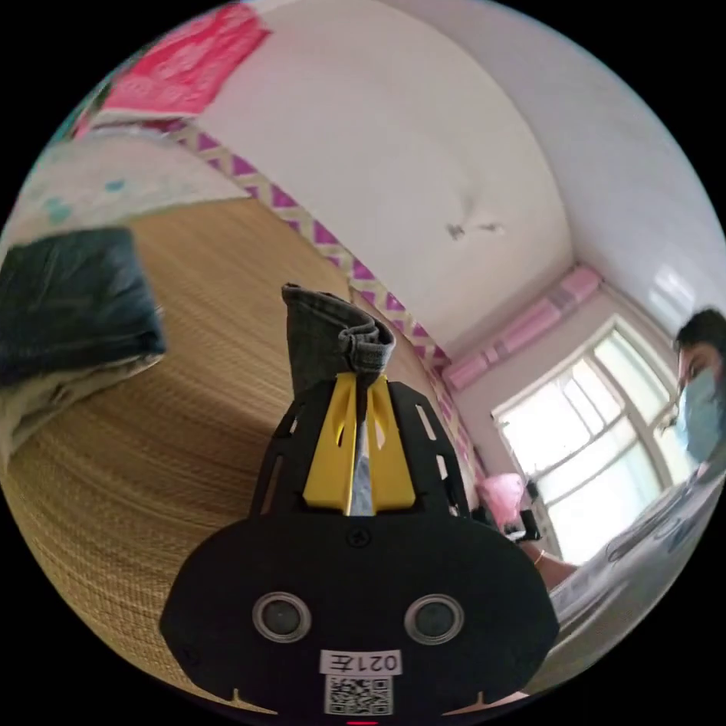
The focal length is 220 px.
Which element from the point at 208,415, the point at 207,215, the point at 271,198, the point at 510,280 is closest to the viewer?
the point at 208,415

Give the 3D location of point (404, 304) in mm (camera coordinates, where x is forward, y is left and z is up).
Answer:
(2205, -432, 612)

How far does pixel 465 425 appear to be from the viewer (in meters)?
2.294

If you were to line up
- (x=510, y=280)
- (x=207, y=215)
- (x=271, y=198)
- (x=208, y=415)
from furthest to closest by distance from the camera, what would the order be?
(x=510, y=280), (x=271, y=198), (x=207, y=215), (x=208, y=415)

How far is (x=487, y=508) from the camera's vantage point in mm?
1070

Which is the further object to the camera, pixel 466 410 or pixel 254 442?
pixel 466 410

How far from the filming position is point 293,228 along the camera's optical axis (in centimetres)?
156.5

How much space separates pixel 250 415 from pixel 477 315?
2.607 m

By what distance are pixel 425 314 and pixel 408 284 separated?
0.424 meters

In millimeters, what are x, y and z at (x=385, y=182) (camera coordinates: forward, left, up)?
(1416, -184, 1471)

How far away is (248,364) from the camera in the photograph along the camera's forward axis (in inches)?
20.10

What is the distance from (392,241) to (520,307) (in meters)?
1.859

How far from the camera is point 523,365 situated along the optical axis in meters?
2.141

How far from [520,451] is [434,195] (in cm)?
262.8

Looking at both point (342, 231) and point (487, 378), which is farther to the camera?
point (487, 378)

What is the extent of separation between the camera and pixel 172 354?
0.348m

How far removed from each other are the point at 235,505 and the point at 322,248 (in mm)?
1900

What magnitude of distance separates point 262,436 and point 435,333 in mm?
2390

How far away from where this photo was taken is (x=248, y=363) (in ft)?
1.680

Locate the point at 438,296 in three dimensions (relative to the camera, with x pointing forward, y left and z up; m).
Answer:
(2.166, -0.794, 0.712)

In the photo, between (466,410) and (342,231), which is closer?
(342,231)

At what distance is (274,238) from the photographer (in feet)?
3.719

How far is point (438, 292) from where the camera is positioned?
84.32 inches
